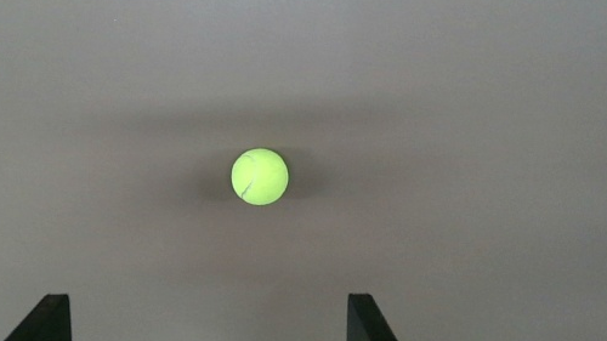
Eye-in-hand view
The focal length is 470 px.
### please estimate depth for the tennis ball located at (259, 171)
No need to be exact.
51 cm

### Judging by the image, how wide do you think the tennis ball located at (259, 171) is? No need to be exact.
6 cm

